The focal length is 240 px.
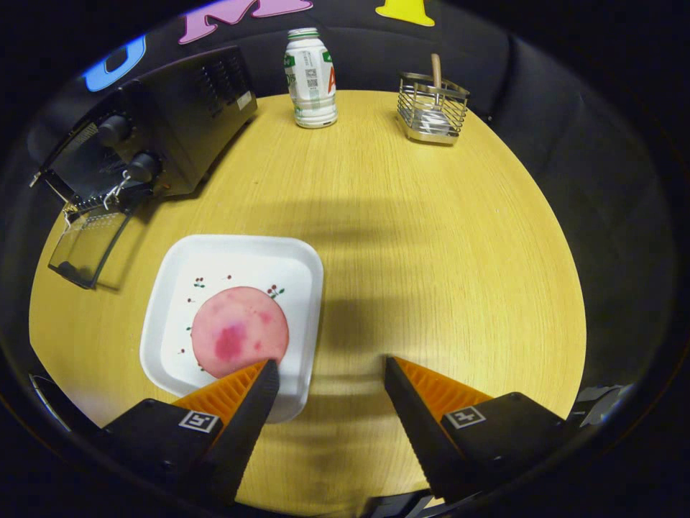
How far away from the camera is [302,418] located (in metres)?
0.134

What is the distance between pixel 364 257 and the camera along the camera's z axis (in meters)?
0.196

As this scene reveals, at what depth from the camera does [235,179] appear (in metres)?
0.251

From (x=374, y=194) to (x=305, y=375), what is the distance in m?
0.197

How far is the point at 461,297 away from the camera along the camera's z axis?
0.177m

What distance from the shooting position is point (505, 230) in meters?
0.208

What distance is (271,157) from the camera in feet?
0.878

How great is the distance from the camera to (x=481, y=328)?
0.163 metres

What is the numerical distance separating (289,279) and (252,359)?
8.0 cm

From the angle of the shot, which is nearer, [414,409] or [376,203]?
[414,409]

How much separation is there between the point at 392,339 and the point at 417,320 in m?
0.026

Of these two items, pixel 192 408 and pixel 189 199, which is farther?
pixel 189 199

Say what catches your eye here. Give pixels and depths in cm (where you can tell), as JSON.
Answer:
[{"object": "wooden handle", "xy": [435, 70]}, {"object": "round table", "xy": [428, 237], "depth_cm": 20.4}, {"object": "white square plate", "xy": [169, 302], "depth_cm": 17.7}, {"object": "wire metal holder", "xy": [432, 108]}]

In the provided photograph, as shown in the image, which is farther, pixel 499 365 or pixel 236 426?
pixel 499 365

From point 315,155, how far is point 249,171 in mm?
85

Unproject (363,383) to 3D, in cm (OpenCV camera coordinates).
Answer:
(1.4, 10.3, 14.8)

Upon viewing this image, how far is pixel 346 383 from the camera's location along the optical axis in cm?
14.8

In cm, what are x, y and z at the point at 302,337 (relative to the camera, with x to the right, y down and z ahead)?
(-3.2, 6.8, 16.6)
